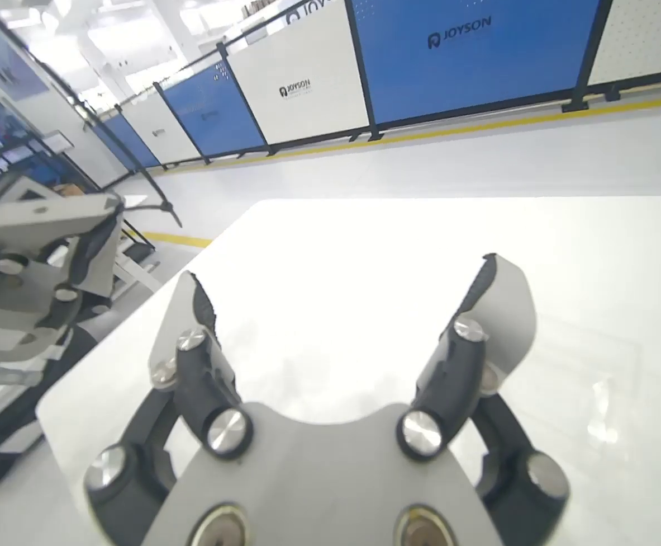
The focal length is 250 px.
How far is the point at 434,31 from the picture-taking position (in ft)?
5.194

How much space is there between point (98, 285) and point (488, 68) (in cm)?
243.3

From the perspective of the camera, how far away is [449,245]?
0.357 m

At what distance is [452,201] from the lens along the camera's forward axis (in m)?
0.409

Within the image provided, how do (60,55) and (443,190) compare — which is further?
(60,55)

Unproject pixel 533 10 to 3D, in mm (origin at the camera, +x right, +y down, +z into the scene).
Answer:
(1227, -1585, 1308)

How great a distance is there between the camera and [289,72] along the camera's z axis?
224.8 centimetres

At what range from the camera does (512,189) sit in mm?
1285

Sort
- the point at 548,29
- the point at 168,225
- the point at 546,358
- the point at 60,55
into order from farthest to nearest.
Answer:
the point at 60,55, the point at 168,225, the point at 548,29, the point at 546,358

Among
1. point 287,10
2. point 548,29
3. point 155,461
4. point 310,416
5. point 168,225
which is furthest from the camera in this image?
point 168,225

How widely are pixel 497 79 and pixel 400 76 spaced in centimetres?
71.5

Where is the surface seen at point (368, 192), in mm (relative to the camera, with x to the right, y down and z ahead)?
(281, -595, 1759)

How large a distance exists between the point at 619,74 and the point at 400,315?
236.2 centimetres

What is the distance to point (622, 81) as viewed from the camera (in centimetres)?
135.6

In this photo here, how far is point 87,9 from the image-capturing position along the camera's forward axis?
10.920 ft

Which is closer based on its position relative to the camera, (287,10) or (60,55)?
(287,10)

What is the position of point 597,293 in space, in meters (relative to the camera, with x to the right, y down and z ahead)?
(0.280, 0.020, 0.245)

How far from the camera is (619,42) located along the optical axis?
1240 mm

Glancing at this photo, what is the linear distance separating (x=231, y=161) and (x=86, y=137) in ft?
7.851

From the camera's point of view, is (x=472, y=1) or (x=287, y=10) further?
(x=287, y=10)

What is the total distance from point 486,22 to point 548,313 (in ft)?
7.214

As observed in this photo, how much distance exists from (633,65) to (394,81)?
1.485 meters

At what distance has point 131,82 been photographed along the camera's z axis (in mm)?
3903
